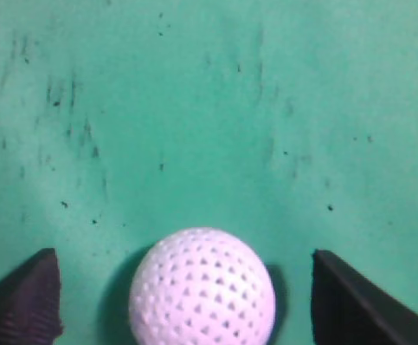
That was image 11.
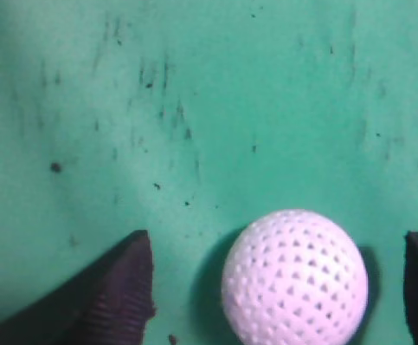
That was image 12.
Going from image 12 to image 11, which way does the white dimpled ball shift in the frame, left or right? left
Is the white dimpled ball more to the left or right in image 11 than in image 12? left
